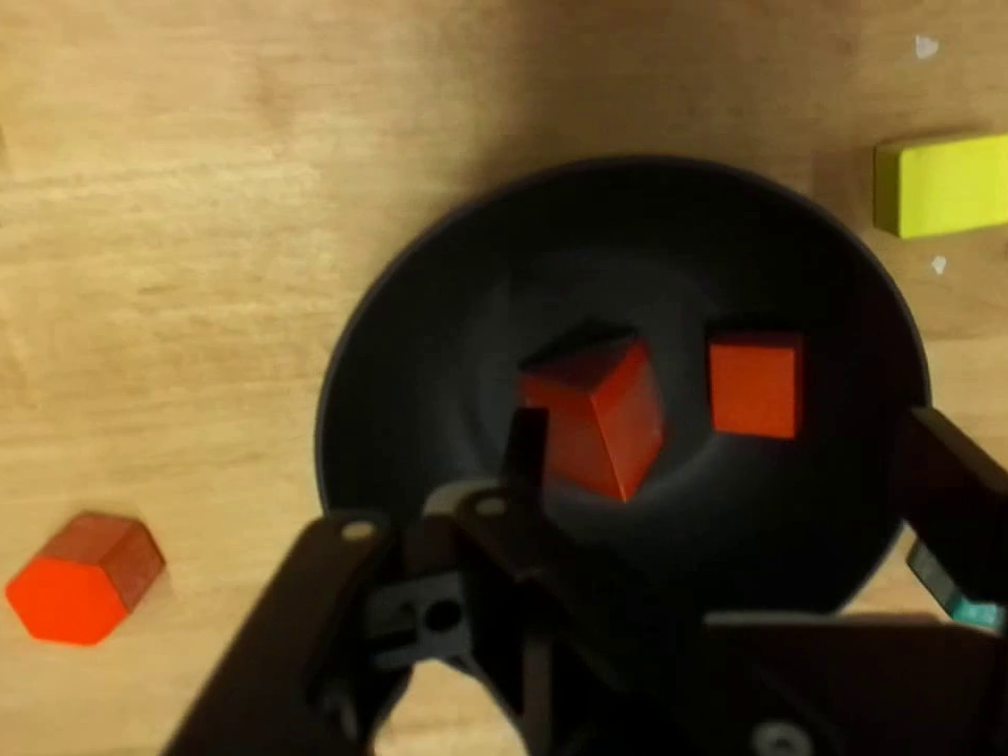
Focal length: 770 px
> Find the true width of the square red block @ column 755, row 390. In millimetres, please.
30 millimetres
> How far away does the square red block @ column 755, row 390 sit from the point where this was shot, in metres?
0.253 metres
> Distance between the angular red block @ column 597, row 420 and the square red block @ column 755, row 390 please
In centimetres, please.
5.7 centimetres
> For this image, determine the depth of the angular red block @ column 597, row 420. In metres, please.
0.231 metres
